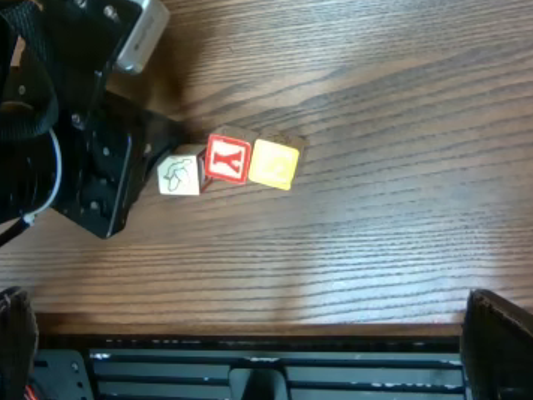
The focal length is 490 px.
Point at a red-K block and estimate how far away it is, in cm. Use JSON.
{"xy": [228, 152], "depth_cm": 32.1}
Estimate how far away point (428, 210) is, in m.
0.335
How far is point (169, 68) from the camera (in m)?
0.358
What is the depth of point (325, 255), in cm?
36.3
